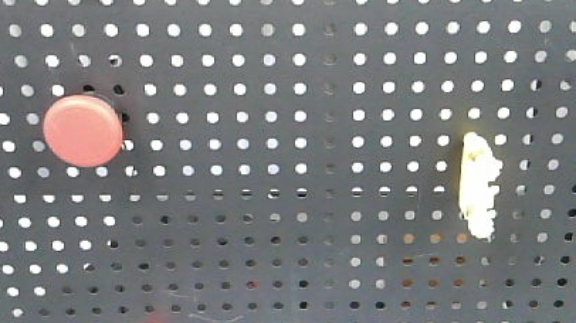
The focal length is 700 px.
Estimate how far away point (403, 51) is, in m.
0.363
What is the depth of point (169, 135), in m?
0.379
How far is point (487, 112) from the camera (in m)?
0.380
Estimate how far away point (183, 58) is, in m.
0.362
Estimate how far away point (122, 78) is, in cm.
36.4
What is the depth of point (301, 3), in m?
0.352
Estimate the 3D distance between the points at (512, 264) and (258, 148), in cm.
16.8
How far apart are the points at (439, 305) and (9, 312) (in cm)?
26.6
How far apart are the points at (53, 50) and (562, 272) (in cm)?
31.7
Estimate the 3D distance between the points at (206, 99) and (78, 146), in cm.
6.9
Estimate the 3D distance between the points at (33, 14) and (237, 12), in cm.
10.3
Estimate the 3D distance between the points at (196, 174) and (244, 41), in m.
0.081
